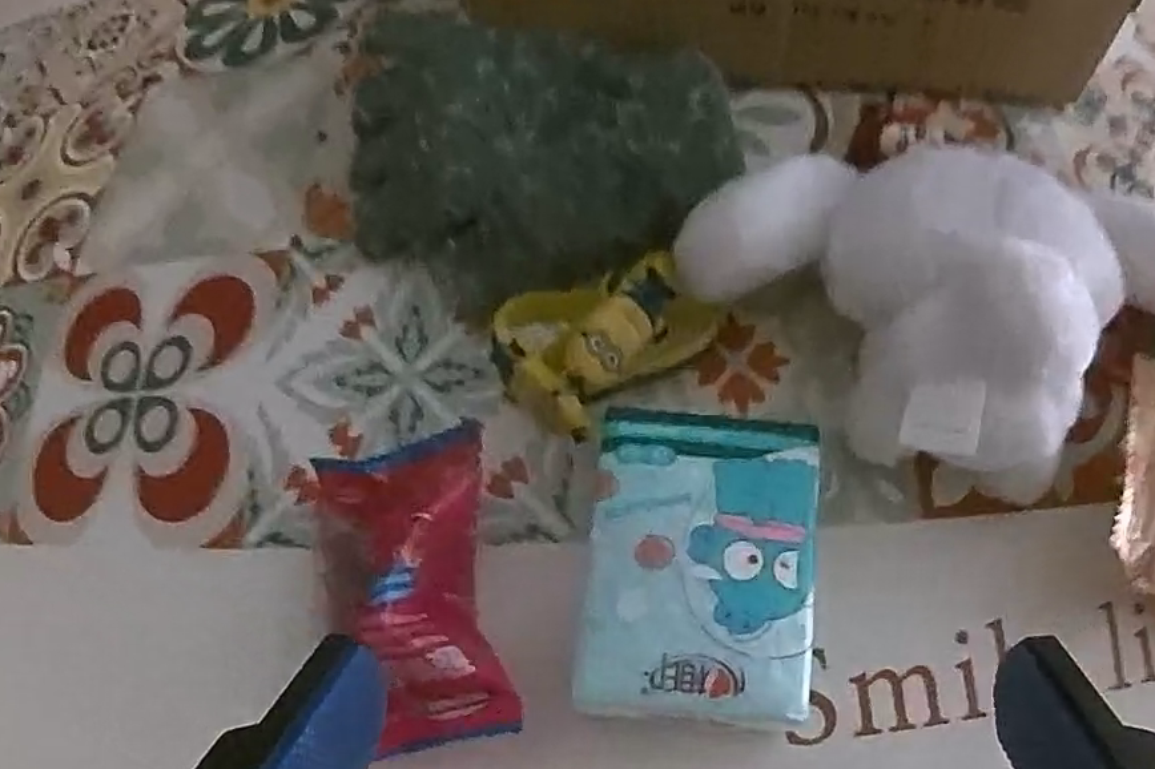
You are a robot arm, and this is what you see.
If a box is put right beside the blue tissue pack on its left-hand side in the picture, is it horizontally closer to the white plush toy than the blue tissue pack is?
[1] yes
[2] no
Answer:
[2]
If a flashlight at the blue tissue pack were aimed straight at the white plush toy, which way across the photo would its beam point, right or left?
[1] left
[2] right
Answer:
[2]
